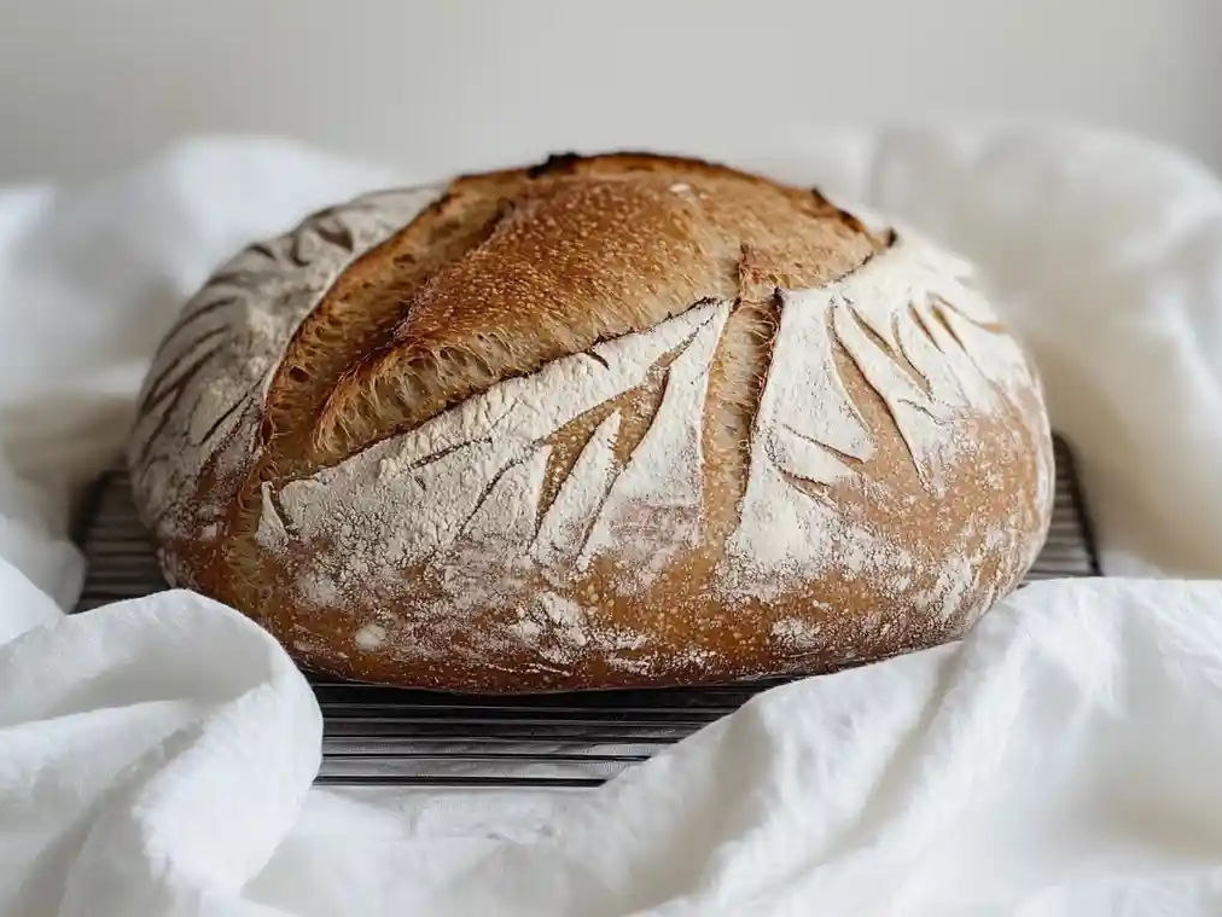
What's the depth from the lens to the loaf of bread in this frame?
593 millimeters

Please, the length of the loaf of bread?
243 millimeters

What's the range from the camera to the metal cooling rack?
617 millimeters

